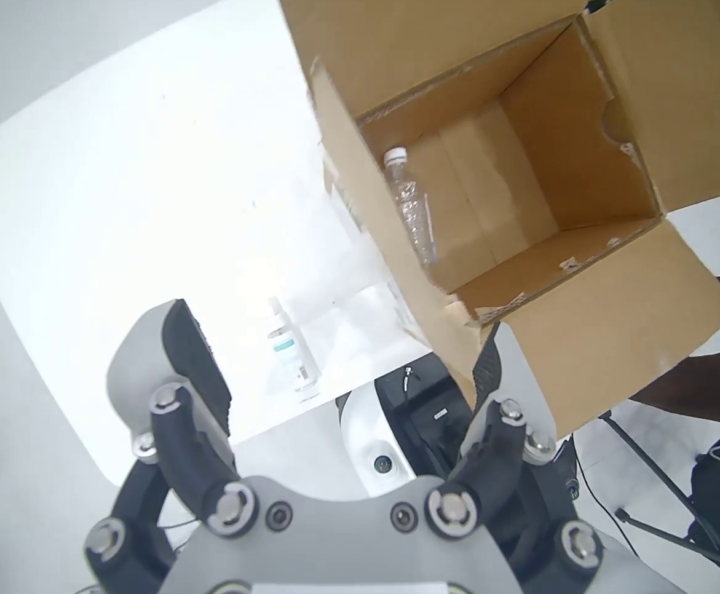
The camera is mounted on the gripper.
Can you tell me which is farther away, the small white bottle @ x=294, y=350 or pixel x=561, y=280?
small white bottle @ x=294, y=350
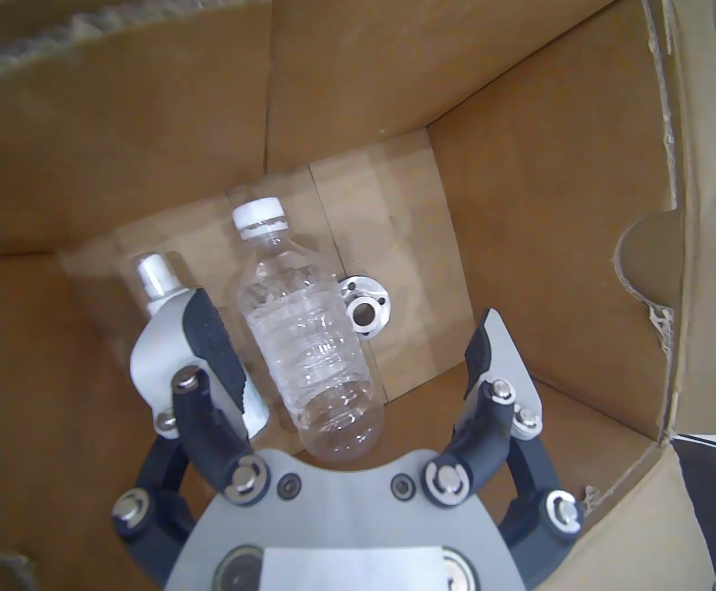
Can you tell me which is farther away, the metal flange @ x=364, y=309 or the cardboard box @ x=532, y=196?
metal flange
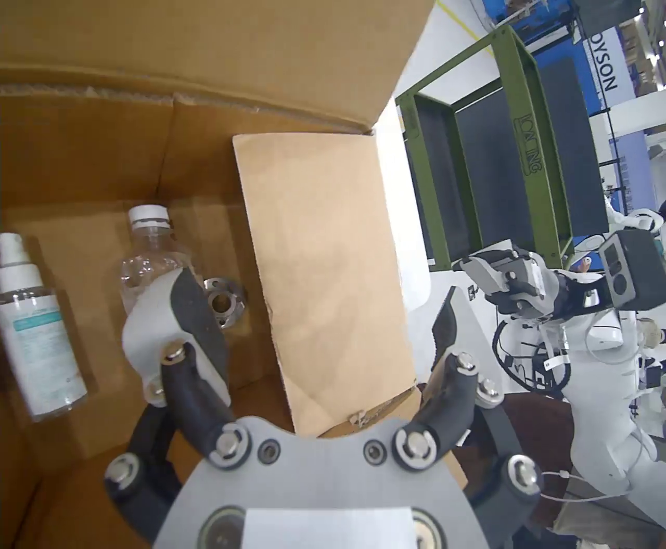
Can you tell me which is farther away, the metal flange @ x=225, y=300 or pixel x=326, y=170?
metal flange @ x=225, y=300
